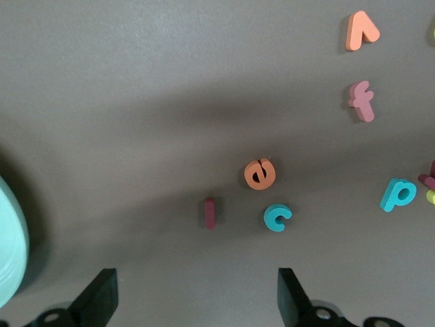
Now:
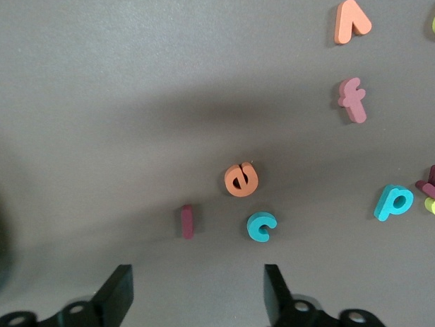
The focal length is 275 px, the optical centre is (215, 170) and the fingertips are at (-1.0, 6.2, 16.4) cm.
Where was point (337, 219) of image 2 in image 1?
[346, 210]
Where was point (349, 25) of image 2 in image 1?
[360, 33]
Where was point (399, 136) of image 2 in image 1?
[403, 134]
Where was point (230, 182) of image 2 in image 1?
[250, 177]
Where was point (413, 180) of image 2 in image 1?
[416, 173]
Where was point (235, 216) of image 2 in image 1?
[254, 207]
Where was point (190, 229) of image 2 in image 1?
[212, 220]
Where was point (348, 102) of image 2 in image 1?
[358, 103]
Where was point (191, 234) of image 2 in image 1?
[212, 225]
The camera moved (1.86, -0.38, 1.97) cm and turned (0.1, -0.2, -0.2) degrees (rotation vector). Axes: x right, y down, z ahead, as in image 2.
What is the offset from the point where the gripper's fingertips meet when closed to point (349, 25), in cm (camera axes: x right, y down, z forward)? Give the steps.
Same point in image 1: (360, 33)
Lens distortion: small
With the camera's turn undone = (360, 33) rotated by (-0.1, 0.2, 0.2) degrees = (362, 34)
Parallax in x = 362 - 349 = 13 px
Pixels from centre = 362 - 215 = 147 px
Depth = (focal length * move right - pixels from centre * move ahead) / parallax = (275 * 1.86 - 147 * 1.97) / 13 = (511.5 - 289.59) / 13 = 221.91 / 13 = 17.1 cm
Right of the camera ≈ 8.5 cm
Down from the camera ≈ -9.2 cm
From the fingertips = (right, down, depth) - fingertips = (8.5, -9.2, 17.1) - (-1.0, 6.2, 16.4) = (9.5, -15.4, 0.7) cm
Would closing now pinch that exact spot? no
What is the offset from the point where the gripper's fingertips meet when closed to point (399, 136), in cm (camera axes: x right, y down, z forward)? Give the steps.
Same point in image 1: (403, 134)
Lens distortion: small
With the camera's turn undone = (403, 134) rotated by (-0.1, 0.2, 0.2) degrees = (404, 135)
Parallax in x = 404 - 399 = 5 px, too small to triangulate
Depth ≈ 21.2 cm
Right of the camera ≈ 14.4 cm
Down from the camera ≈ -2.6 cm
From the fingertips = (right, down, depth) - fingertips = (14.4, -2.6, 21.2) - (-1.0, 6.2, 16.4) = (15.4, -8.8, 4.8) cm
Would closing now pinch that exact spot? no
